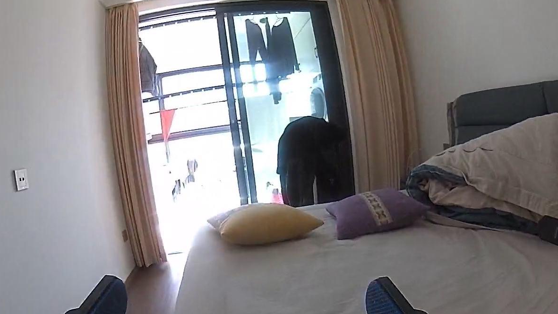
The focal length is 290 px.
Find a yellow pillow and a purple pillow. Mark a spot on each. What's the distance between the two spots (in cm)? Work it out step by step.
Yellow pillow: pixel (258, 224), depth ≈ 100.2 cm
Purple pillow: pixel (384, 209), depth ≈ 103.6 cm
Difference in the image plane ≈ 49.1 cm
Depth difference = 103.6 - 100.2 = 3.4 cm
Distance = sqrt(difference in the image plane^2 + depth difference^2) = sqrt(49.1^2 + 3.4^2) = 49.2 cm
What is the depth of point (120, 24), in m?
2.210
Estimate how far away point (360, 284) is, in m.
0.679
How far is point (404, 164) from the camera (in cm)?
289.4
